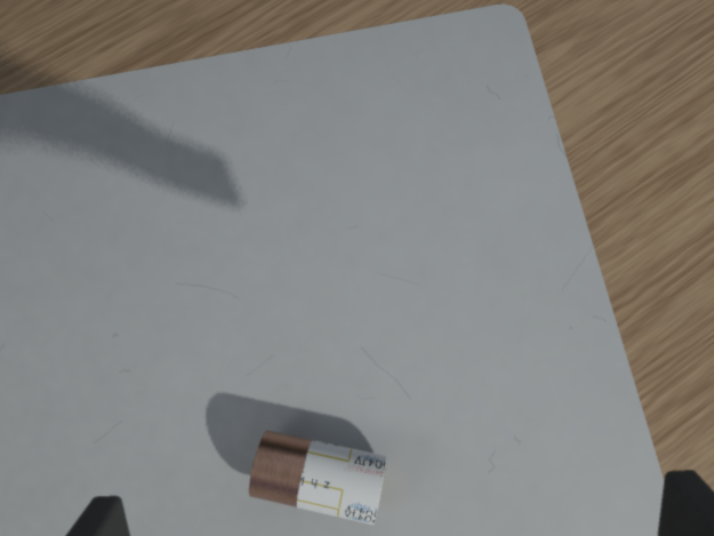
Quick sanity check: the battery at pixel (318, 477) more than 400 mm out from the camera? No
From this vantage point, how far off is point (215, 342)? 256 mm
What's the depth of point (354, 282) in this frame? 261 mm
